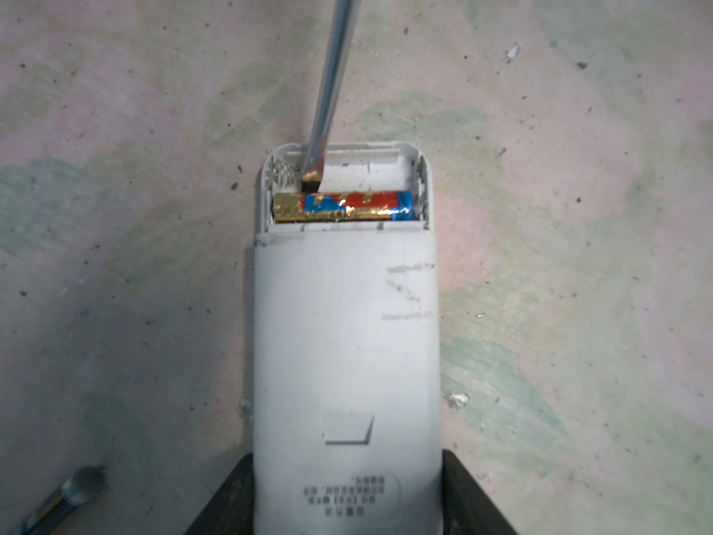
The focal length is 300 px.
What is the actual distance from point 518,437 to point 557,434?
12 mm

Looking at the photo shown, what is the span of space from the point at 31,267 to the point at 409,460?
5.43 inches

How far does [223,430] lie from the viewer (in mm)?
94

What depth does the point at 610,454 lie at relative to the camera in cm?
9.5

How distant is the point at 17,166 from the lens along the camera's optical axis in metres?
0.104

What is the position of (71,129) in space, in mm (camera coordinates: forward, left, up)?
(106, 100, 45)

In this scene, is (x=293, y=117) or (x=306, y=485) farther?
(x=293, y=117)

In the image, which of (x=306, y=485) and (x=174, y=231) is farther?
(x=174, y=231)

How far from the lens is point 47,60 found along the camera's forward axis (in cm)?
10.8

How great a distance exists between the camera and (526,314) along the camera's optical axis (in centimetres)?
9.9

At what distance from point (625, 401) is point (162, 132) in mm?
176

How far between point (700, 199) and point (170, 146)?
0.582 feet

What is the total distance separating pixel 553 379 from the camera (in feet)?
0.319

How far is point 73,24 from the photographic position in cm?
11.0

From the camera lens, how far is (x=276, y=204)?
0.092 m

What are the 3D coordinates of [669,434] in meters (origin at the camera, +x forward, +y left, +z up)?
(0.096, -0.100, -0.050)

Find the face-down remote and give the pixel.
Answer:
(346,347)
